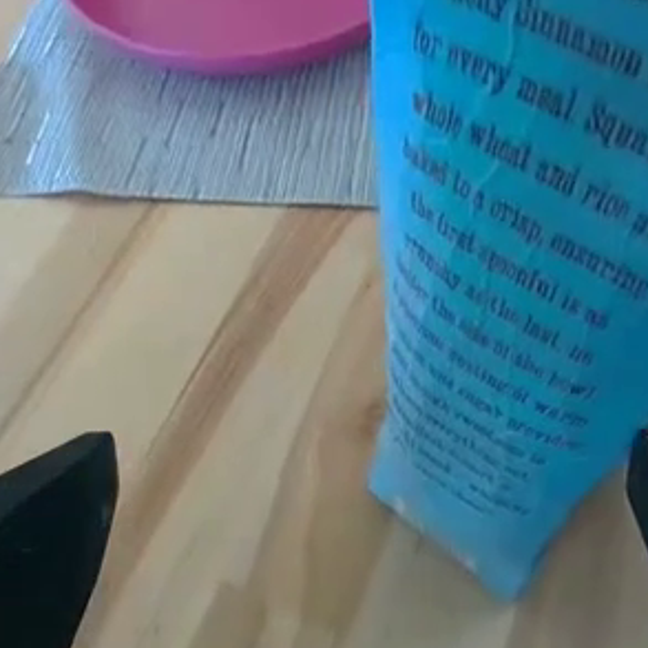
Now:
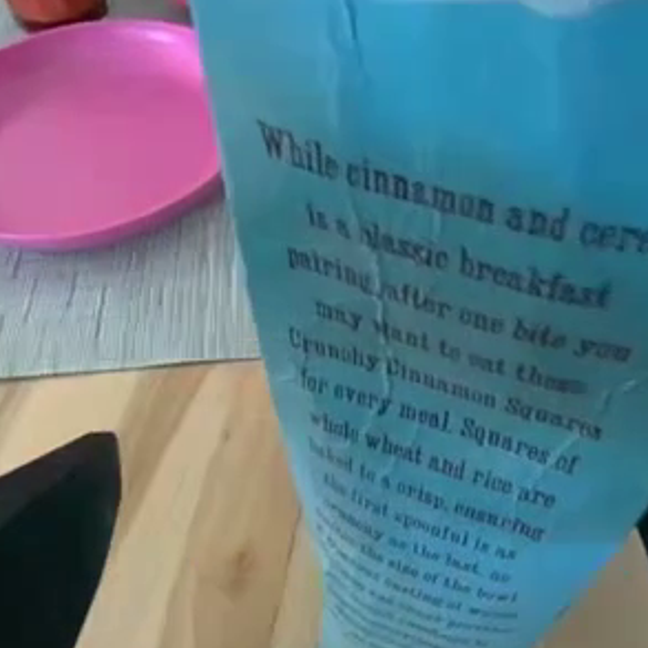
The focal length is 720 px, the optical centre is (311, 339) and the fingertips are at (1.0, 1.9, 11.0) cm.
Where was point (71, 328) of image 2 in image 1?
[215, 157]
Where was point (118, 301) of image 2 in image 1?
[265, 136]
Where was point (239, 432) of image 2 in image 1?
[379, 282]
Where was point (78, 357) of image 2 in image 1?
[221, 186]
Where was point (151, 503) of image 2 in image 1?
[284, 335]
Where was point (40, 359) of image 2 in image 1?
[182, 183]
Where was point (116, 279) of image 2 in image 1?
[264, 114]
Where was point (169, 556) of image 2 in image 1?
[298, 394]
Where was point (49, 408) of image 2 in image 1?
[184, 234]
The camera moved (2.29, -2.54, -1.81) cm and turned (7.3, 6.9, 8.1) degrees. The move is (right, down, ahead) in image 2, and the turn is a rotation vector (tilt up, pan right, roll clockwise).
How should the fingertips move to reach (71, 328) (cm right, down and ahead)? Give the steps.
Same point in image 1: (215, 157)
Lens distortion: small
With the camera's turn undone = (215, 157) rotated by (-7.3, -6.9, -8.1) degrees = (110, 270)
Shift in y = 270 - 328 = -58 px
Pixels from centre = 270 - 339 = -69 px
Depth = (focal length * move down - pixels from centre * move ahead) / shift = (720 * (-2.54) - (-69) * (-1.81)) / (-58) = (-1828.8 - 124.89) / (-58) = -1953.69 / (-58) = 33.7 cm
Right of the camera = (x - centre x) * depth / focal length = (71 - 311) * 33.7 / 720 = -11.2 cm
Down from the camera = (y - centre y) * depth / focal length = (328 - 339) * 33.7 / 720 = -0.5 cm
Offset = (right, down, depth) - fingertips = (-11.2, -0.5, 33.7) - (1.0, 1.9, 11.0) = (-12.2, -2.4, 22.7) cm
Would closing now pinch that exact spot? no
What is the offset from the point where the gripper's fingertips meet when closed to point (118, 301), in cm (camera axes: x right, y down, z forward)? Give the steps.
Same point in image 1: (265, 136)
Lens distortion: small
With the camera's turn undone = (265, 136) rotated by (-7.3, -6.9, -8.1) degrees = (158, 244)
Shift in y = 244 - 301 = -57 px
Pixels from centre = 244 - 339 = -95 px
Depth = (focal length * move down - pixels from centre * move ahead) / shift = (720 * (-2.54) - (-95) * (-1.81)) / (-57) = (-1828.8 - 171.95) / (-57) = -2000.75 / (-57) = 35.1 cm
Right of the camera = (x - centre x) * depth / focal length = (118 - 311) * 35.1 / 720 = -9.4 cm
Down from the camera = (y - centre y) * depth / focal length = (301 - 339) * 35.1 / 720 = -1.9 cm
Offset = (right, down, depth) - fingertips = (-9.4, -1.9, 35.1) - (1.0, 1.9, 11.0) = (-10.4, -3.8, 24.1) cm
Would closing now pinch that exact spot? no
